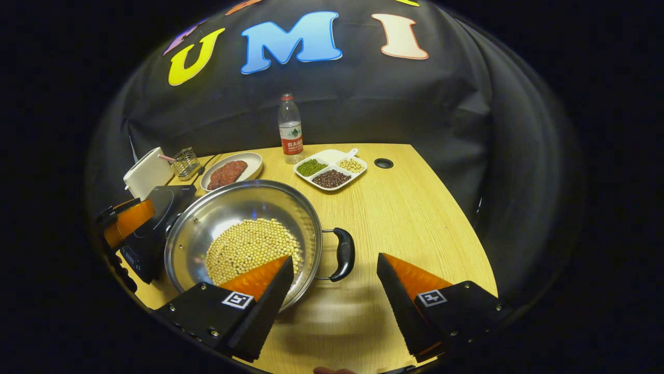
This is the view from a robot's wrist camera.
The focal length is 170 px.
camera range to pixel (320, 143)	22.3 in.
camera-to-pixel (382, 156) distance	19.1 in.
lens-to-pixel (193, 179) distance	17.1 in.
